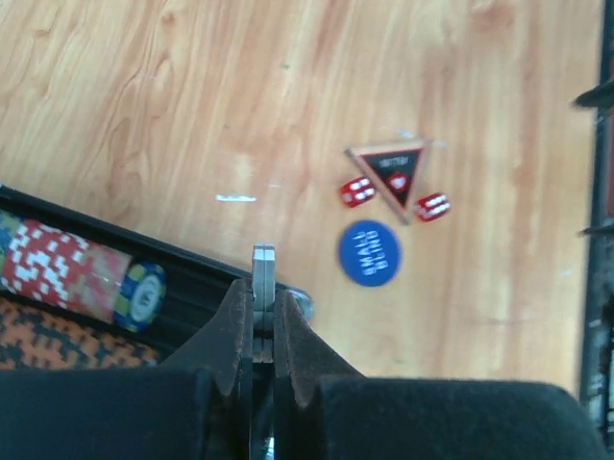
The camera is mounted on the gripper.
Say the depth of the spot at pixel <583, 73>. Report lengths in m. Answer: 0.427 m
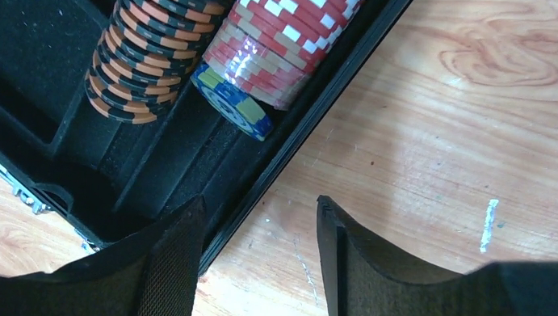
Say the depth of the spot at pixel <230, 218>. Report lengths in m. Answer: 0.160 m
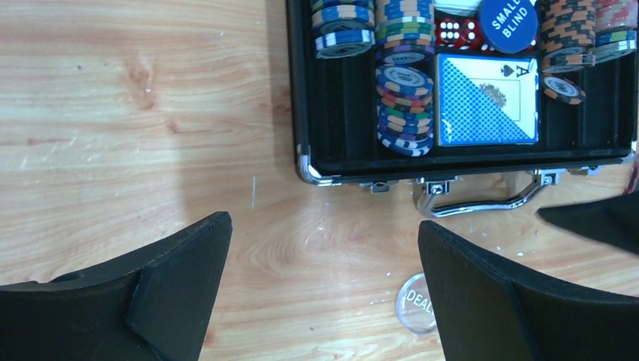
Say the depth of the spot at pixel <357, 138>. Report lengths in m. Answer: 0.230 m
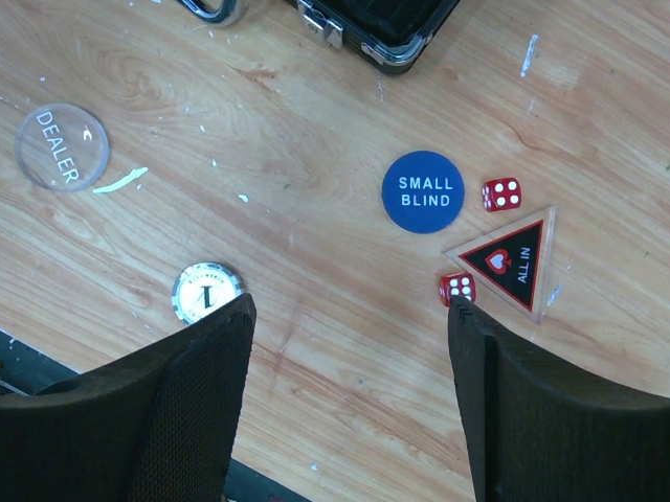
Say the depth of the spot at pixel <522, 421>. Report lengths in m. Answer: 0.075 m
